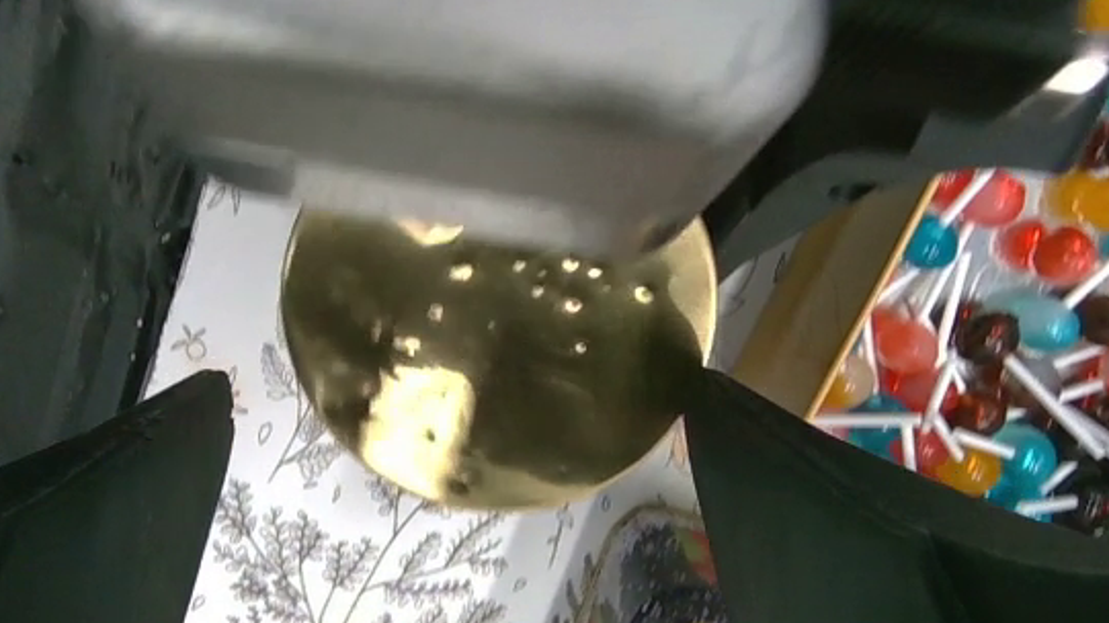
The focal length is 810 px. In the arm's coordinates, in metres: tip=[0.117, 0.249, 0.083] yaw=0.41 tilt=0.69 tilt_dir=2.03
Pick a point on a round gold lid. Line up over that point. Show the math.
Round gold lid: pixel (493, 378)
Where the gripper would land: (457, 385)
Error right in the picture: about 0.007 m
Error up in the picture: about 0.001 m
Picture right, in the arm's axes = (cos(yaw), sin(yaw)) = (cos(0.41), sin(0.41)) = (0.917, 0.399)
Picture up, in the arm's axes = (-sin(yaw), cos(yaw)) = (-0.399, 0.917)
Move = error right * picture right + error up * picture up = 0.007 * (0.917, 0.399) + 0.001 * (-0.399, 0.917) = (0.006, 0.004) m
Goal = tip + move = (0.117, 0.249) + (0.006, 0.004) = (0.123, 0.253) m
Length of the move = sqrt(0.006^2 + 0.004^2) = 0.007 m
Lined up already (within 0.02 m)? 0.007 < 0.02, so yes
